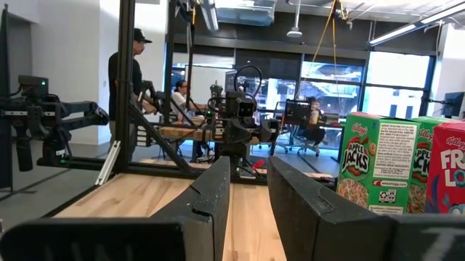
How much more forward travel do the fingers need to be level with the green box near 380,137?
4.7 inches

How much reach is still needed along the approach axis to get level with the red box near 446,177?
4.1 inches

how far should the hand go to the side and up or down to be in front of the red box near 446,177
right: 7.8 inches, then down: 2.7 inches

How far left/right must the TCP travel to sit in line with the green box near 380,137?
right: 5.4 inches

